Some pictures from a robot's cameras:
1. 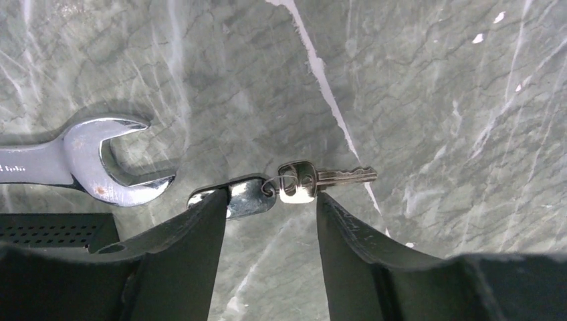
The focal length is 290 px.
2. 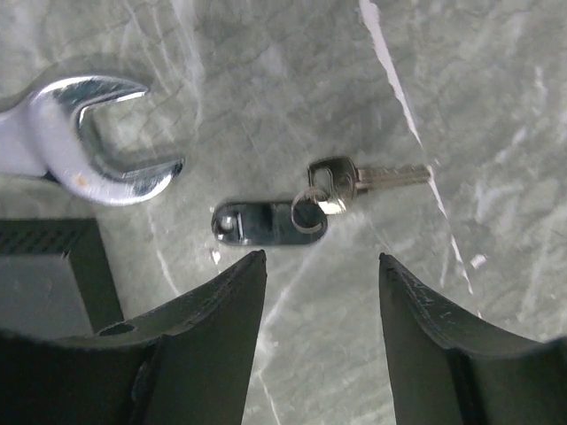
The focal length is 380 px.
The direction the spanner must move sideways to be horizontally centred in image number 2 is right.
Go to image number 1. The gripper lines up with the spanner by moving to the left.
